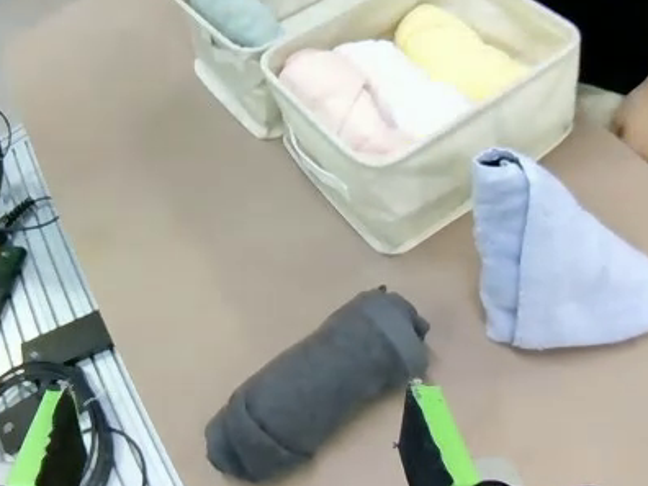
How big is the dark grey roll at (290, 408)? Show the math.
True size ≈ 21.2 cm
Endpoints: (213, 465), (417, 315)
Size in the image = √((417 - 213)² + (465 - 315)²) = 253 px
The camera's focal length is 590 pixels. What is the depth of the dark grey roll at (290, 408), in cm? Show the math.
Distance from the camera = focal length · true size / size in the image = 590 · 21.2 / 253 = 49.4 cm
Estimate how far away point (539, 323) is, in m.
0.454
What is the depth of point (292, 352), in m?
0.484
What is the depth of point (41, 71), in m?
0.957
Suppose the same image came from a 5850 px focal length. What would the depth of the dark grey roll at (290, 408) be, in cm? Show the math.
Distance from the camera = focal length · true size / size in the image = 5850 · 21.2 / 253 = 490.2 cm
